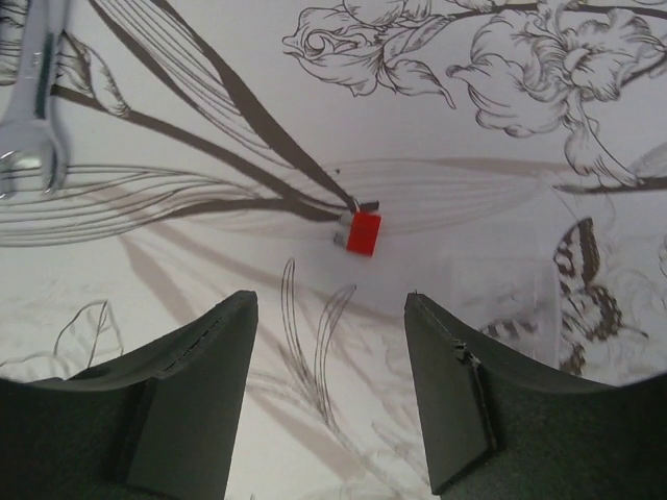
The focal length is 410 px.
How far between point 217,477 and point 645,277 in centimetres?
20.9

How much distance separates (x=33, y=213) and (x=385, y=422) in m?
0.186

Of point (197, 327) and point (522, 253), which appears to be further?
point (522, 253)

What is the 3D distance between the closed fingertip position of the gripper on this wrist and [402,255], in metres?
0.058

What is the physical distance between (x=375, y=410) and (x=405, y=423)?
0.051 ft

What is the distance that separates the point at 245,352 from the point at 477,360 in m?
0.071

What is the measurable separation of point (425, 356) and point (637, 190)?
0.507ft

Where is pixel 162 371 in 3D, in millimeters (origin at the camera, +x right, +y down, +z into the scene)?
(-32, 22, 74)

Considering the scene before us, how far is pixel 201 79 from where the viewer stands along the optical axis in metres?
0.185

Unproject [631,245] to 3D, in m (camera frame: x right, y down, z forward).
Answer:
(0.142, -0.003, 0.196)

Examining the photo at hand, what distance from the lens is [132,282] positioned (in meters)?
0.184

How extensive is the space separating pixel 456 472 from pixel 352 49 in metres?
0.175

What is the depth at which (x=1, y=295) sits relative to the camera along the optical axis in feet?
0.595

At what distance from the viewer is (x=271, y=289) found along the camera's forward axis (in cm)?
18.7

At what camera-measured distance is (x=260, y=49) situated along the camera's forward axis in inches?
7.35

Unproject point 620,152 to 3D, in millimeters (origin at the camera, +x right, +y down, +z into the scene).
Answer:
(137, -48, 196)

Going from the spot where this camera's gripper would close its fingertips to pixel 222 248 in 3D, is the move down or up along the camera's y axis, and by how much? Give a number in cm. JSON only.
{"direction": "up", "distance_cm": 2.0}

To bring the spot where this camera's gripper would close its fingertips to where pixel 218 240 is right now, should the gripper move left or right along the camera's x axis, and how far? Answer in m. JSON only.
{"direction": "left", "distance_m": 0.048}

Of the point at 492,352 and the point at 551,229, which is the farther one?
the point at 551,229

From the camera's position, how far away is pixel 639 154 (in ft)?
0.644

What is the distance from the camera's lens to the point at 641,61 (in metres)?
0.196

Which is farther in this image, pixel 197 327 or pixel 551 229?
pixel 551 229

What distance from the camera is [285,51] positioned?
187 millimetres

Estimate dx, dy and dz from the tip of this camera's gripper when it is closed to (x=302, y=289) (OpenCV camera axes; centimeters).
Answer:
(-1.0, -0.1, 3.9)

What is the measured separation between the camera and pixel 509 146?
0.634 ft
